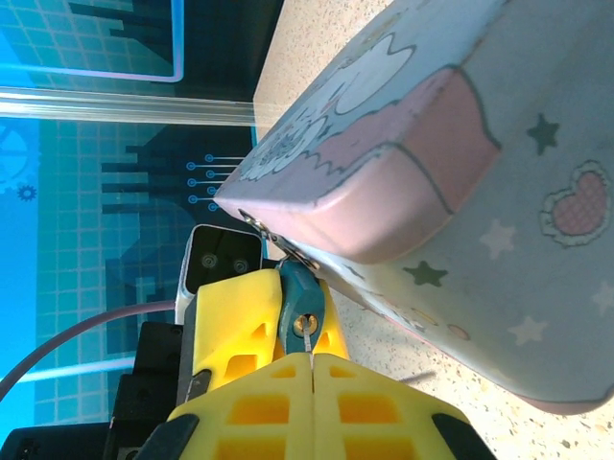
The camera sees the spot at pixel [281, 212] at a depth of 3.0 inches.
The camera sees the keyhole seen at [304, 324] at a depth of 4.6 inches.
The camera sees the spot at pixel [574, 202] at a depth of 2.5 inches.
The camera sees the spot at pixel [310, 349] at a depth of 4.7 inches.
